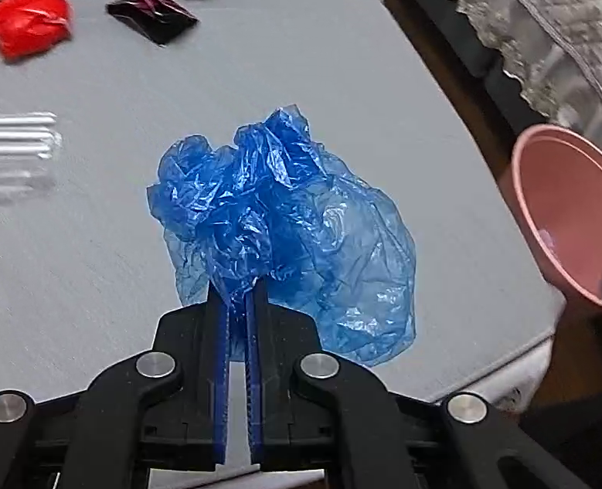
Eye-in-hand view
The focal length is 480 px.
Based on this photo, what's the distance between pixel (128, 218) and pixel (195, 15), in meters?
0.225 meters
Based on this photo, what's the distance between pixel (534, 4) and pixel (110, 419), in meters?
0.898 meters
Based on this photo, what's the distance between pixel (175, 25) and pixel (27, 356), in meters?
0.299 meters
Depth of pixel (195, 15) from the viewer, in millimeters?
398 millimeters
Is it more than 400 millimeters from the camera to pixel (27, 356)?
No
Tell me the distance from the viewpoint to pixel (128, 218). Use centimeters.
29.1 centimeters
